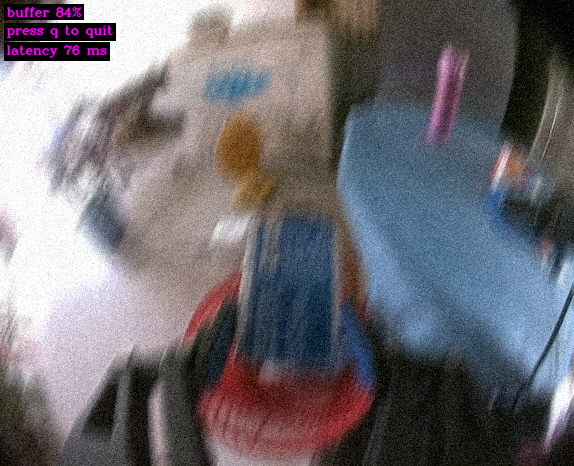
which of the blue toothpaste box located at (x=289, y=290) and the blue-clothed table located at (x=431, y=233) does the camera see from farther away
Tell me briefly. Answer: The blue-clothed table is more distant.
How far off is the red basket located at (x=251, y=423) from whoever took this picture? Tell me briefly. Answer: About 21.7 cm.
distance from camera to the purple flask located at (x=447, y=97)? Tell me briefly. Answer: Depth: 29.3 cm.
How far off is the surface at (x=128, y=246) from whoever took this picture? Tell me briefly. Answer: The surface at (x=128, y=246) sits about 112.6 cm away.
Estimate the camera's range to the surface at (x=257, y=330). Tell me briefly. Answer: Roughly 10.6 cm from the viewpoint.
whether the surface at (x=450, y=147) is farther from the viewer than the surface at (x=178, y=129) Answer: No.
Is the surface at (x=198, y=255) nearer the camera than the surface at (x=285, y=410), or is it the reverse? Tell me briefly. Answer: Going with the surface at (x=285, y=410).
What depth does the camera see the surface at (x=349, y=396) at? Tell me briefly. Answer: The depth is 20.9 cm.
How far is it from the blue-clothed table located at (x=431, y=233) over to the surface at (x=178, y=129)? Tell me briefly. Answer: That's roughly 270.8 cm.
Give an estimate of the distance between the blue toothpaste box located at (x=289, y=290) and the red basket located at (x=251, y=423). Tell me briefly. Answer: I'd say 23.8 cm.
